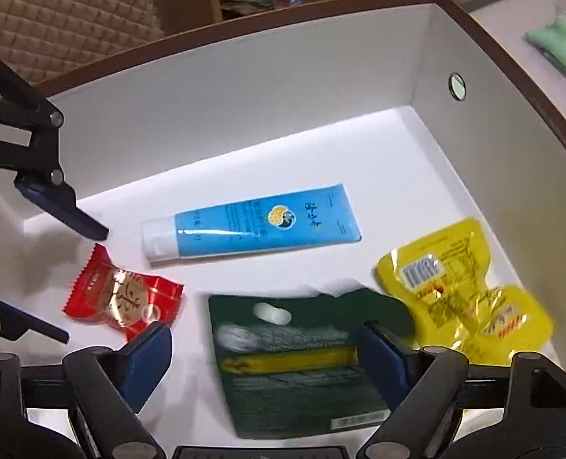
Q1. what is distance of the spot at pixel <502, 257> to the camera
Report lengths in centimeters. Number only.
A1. 27.4

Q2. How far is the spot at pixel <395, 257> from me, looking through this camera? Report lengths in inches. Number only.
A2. 10.4

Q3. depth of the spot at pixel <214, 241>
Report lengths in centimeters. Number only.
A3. 26.7

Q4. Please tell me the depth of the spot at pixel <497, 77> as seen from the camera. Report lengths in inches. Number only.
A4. 9.0

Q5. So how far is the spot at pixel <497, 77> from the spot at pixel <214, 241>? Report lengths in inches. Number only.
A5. 8.0

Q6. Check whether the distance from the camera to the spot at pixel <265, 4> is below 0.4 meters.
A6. No.

